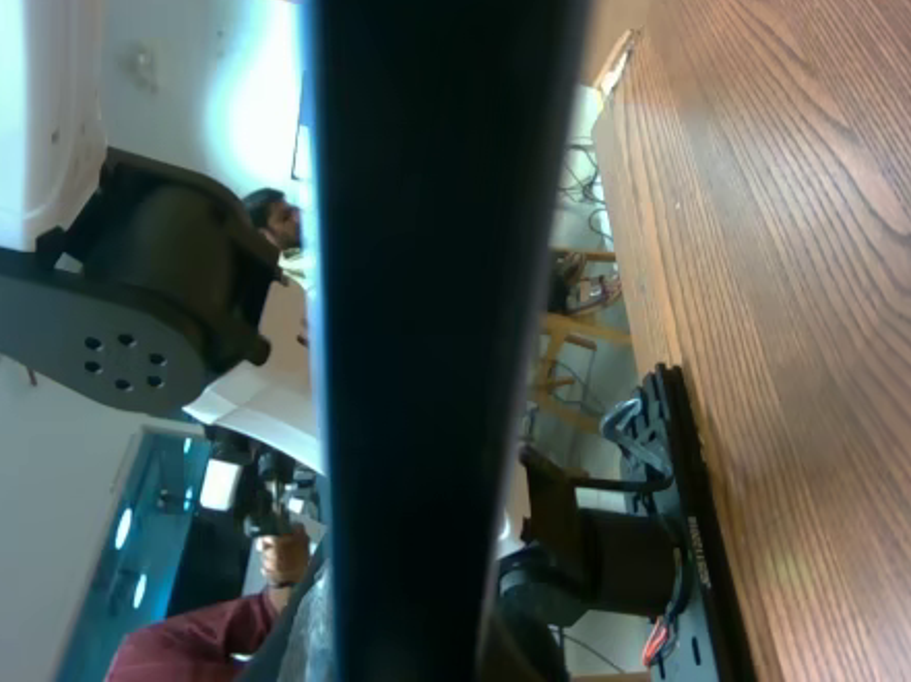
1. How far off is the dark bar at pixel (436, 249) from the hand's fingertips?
6.3 cm
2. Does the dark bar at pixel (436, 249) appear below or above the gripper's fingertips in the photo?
above
